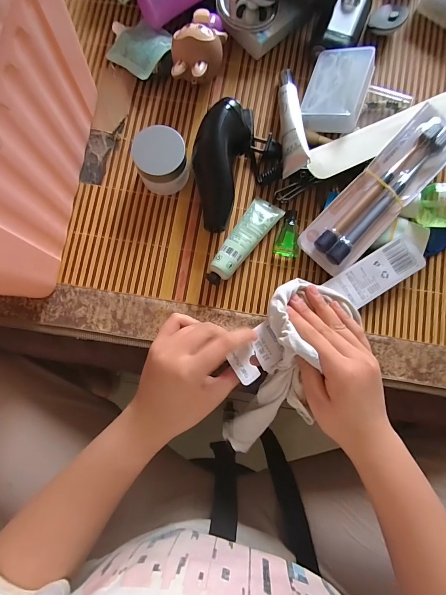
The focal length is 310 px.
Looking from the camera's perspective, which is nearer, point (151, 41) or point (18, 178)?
point (18, 178)

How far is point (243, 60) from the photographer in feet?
1.20

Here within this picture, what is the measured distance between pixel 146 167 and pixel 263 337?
8.08 inches

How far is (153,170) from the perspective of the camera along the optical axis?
307mm

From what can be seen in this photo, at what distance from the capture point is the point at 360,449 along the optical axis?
277mm

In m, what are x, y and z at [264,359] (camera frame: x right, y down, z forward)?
(0.042, 0.062, 0.311)

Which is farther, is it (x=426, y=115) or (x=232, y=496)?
(x=232, y=496)

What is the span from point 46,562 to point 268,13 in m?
0.59

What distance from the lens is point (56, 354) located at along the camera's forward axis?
1.106ft

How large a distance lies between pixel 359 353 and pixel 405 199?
6.92 inches

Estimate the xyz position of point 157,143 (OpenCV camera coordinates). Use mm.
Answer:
(-65, -152, 308)

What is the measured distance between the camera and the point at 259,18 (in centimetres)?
35.2

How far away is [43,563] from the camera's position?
26.8 centimetres

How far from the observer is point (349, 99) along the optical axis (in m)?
0.33

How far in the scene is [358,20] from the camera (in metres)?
0.35

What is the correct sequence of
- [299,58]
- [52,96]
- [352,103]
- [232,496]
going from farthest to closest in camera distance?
[232,496] → [299,58] → [352,103] → [52,96]

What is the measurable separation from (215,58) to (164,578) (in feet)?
1.54

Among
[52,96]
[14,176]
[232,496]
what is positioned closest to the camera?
[14,176]

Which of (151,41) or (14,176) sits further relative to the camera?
(151,41)

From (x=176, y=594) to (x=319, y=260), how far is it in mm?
305

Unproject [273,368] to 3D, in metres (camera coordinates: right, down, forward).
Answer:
(0.051, 0.071, 0.313)

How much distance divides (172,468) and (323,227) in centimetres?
40.5

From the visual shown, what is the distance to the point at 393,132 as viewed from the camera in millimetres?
334
